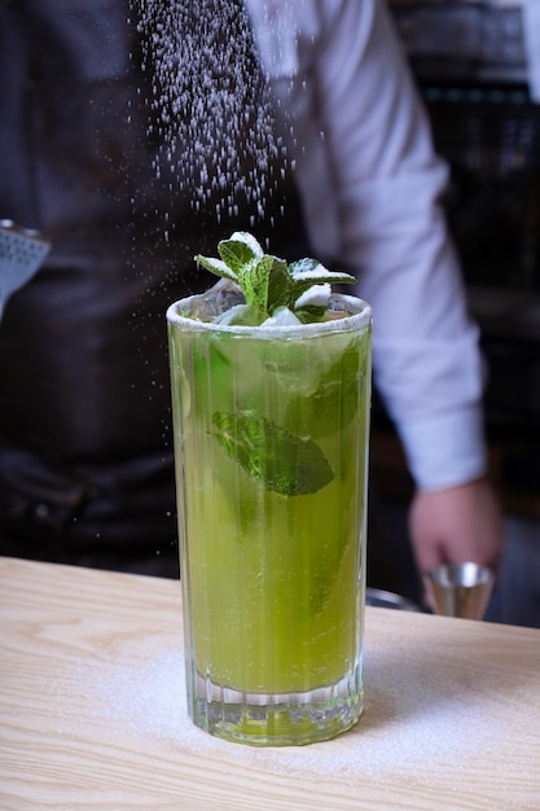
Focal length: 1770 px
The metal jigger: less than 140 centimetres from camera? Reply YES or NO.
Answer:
YES.
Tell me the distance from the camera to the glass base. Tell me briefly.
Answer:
About 67.9 centimetres from the camera.
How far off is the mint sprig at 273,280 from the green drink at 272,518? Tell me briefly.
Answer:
~8.9 centimetres
